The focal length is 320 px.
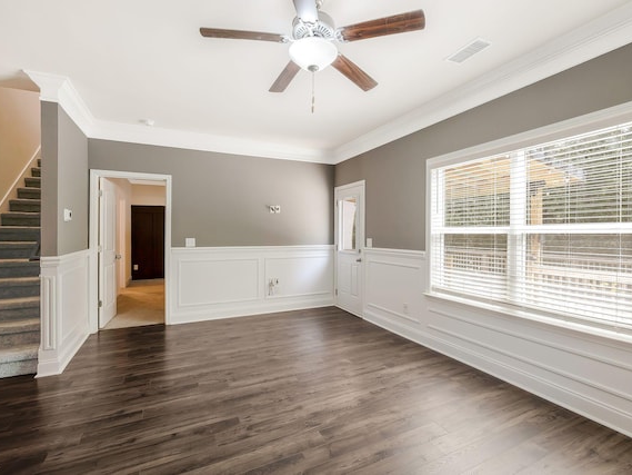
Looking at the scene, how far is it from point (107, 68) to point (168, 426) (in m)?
3.00

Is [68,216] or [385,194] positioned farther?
[385,194]

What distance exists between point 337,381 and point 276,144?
12.2 feet

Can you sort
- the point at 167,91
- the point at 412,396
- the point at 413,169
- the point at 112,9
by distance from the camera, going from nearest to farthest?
the point at 112,9
the point at 412,396
the point at 167,91
the point at 413,169

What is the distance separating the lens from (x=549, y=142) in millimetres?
2556

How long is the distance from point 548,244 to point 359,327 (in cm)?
259

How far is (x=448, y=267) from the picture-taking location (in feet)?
11.6

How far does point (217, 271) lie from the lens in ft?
16.2

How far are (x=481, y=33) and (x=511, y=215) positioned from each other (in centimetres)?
150

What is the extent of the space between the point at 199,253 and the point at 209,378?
90.2 inches

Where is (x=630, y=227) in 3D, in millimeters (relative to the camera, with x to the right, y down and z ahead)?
(2117, -67, 2105)

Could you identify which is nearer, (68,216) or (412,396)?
(412,396)

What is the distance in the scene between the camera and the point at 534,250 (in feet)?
8.85

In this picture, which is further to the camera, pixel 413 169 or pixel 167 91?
pixel 413 169

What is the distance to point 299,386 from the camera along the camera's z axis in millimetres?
2795

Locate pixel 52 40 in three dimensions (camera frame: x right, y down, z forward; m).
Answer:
(-2.00, -1.50, 2.49)

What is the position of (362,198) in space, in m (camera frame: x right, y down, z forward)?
(0.73, -0.60, 4.96)

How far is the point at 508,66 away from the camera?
2.69m

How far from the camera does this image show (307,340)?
3.94 metres

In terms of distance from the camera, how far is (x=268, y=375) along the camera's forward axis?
119 inches

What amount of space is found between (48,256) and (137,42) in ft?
6.89

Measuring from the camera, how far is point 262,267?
17.2ft

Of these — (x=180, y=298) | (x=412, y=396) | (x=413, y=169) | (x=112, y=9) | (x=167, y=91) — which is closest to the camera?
(x=112, y=9)
